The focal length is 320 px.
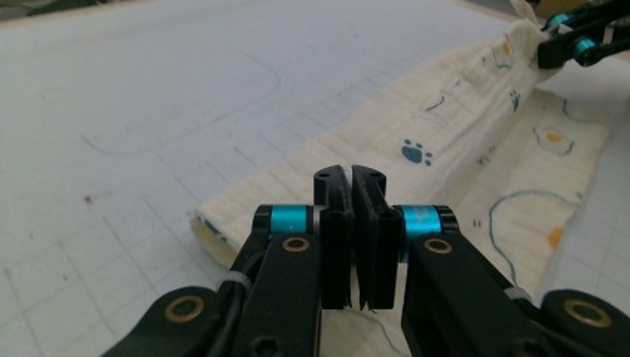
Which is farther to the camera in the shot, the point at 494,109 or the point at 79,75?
the point at 79,75

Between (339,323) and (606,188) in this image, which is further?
(606,188)

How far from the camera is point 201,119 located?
21.5 centimetres

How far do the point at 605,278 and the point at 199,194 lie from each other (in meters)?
0.21

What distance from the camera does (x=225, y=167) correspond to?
0.18m

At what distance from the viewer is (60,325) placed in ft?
0.39

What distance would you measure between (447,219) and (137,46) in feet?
0.99

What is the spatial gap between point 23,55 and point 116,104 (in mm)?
111

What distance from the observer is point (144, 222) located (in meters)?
0.15

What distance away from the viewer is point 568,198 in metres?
0.19

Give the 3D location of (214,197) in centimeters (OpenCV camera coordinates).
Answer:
(-4.9, 1.0, 16.0)

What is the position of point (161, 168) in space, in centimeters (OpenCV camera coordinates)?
(-8.6, -0.5, 18.1)

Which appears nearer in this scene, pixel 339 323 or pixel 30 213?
pixel 339 323

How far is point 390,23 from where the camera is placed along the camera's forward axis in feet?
1.25

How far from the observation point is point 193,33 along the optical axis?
0.31 metres

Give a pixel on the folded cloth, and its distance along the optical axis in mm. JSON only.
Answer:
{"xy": [459, 127], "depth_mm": 195}

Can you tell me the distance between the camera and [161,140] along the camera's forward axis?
19.7 cm
